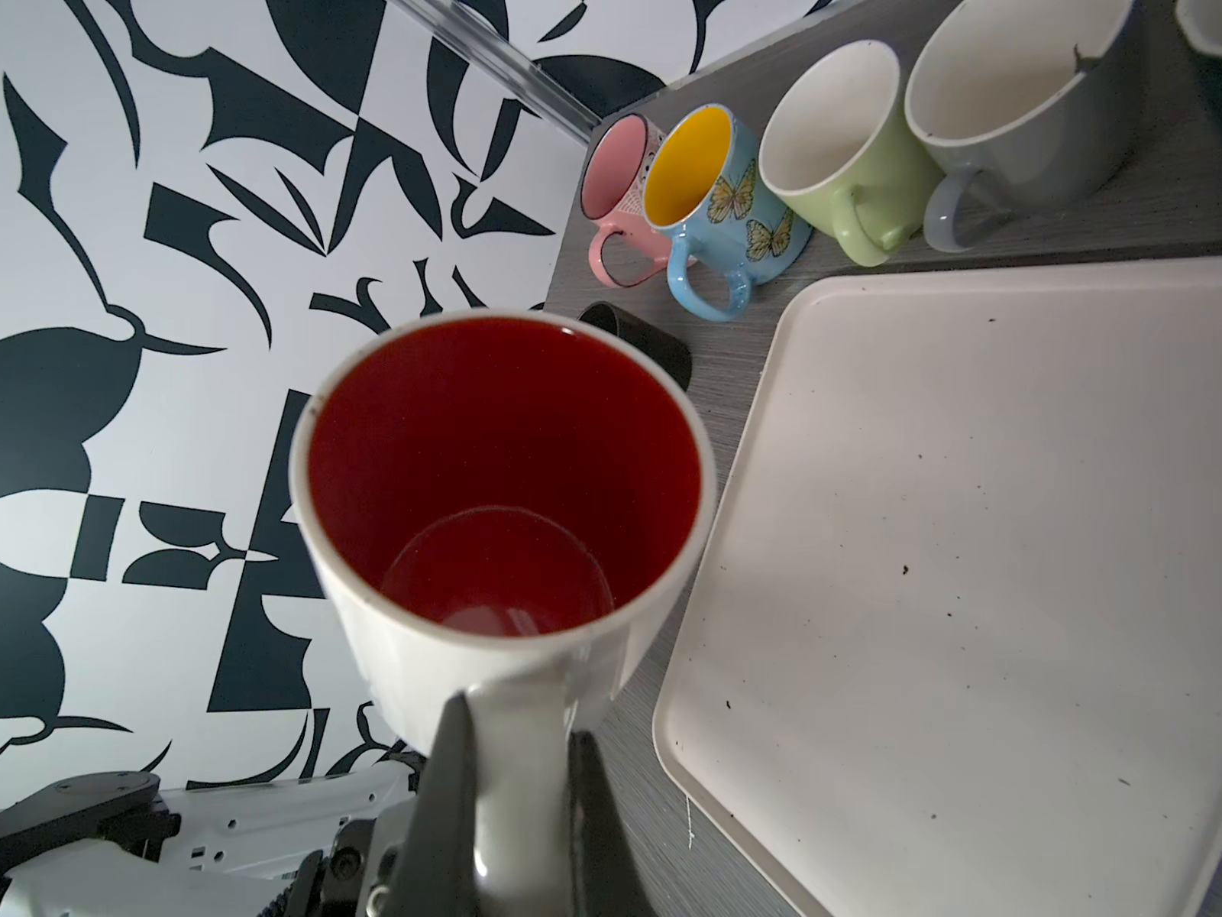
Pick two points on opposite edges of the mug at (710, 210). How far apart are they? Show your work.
Physical size ≈ 12.9 cm
Opposite edges: (667, 139), (756, 284)
Size in pixels = sqrt((756 - 667)^2 + (284 - 139)^2) = 170 px
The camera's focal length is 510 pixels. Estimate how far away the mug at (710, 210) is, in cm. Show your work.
Depth = focal length * physical size / size in pixels = 510 * 12.9 / 170 = 38.7 cm
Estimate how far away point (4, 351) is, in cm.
52.2
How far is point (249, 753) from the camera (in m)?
0.737
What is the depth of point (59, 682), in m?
0.605
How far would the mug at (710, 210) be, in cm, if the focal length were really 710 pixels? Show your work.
Depth = focal length * physical size / size in pixels = 710 * 12.9 / 170 = 53.9 cm
